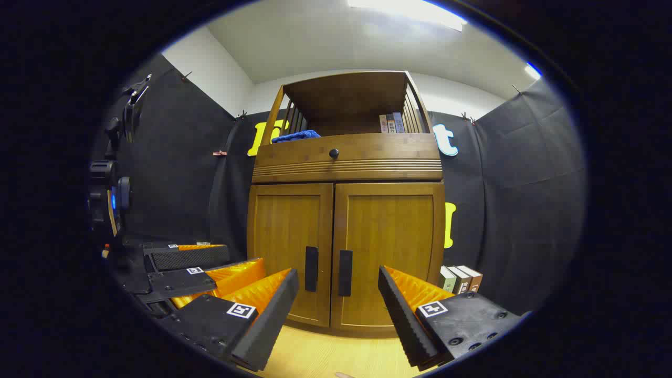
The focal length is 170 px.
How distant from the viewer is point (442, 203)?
0.37 meters

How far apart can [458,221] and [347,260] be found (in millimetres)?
914

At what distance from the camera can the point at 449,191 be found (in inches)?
36.41

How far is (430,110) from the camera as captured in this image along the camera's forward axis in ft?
3.64

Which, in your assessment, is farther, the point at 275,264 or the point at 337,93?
the point at 337,93

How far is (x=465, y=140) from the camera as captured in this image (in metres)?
0.96

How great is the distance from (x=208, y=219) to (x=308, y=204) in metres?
0.99

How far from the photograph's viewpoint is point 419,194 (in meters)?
0.39

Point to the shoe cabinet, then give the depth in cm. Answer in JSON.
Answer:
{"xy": [346, 252], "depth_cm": 37.5}

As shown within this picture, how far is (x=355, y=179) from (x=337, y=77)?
618 millimetres

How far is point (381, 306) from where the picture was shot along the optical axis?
35.8 centimetres

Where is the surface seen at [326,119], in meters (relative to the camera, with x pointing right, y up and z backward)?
(-0.068, 0.530, -0.978)

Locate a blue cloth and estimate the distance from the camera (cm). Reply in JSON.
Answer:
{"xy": [296, 136], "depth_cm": 58.0}

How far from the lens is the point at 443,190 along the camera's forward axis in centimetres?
37.8

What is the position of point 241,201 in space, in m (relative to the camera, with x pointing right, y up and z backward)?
(-0.654, -0.070, -1.018)

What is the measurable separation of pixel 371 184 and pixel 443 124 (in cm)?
111.3

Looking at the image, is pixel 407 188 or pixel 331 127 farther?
pixel 331 127

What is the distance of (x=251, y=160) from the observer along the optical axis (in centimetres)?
108.2

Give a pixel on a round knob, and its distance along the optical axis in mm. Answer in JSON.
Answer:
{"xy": [334, 153], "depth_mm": 456}

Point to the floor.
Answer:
(336, 352)
